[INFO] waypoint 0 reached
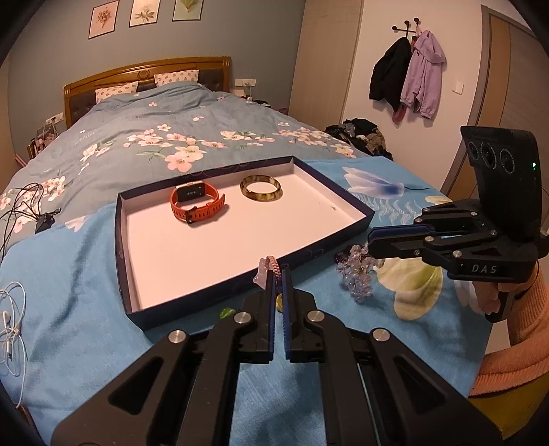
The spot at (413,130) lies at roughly 129.3 centimeters from the camera.
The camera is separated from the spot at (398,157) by 149.7 centimeters.
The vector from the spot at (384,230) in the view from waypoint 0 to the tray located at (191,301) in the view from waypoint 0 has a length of 16.4 centimeters.
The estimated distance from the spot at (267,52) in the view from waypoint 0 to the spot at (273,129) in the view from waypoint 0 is 176.3 centimeters.
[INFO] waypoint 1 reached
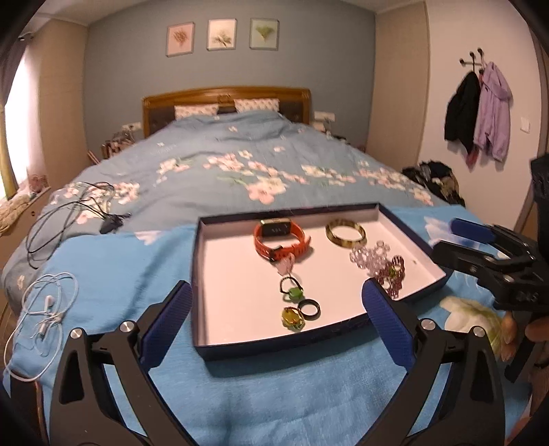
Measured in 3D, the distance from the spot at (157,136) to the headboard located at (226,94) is 88.0 centimeters.
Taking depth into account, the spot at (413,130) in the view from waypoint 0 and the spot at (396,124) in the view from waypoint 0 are 17.3 centimeters apart.
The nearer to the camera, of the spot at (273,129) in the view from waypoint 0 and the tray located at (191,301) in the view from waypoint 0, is the tray located at (191,301) in the view from waypoint 0.
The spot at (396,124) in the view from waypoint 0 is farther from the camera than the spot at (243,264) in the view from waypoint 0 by 120.2 centimeters.
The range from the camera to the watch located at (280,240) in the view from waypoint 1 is 28.8 centimeters.
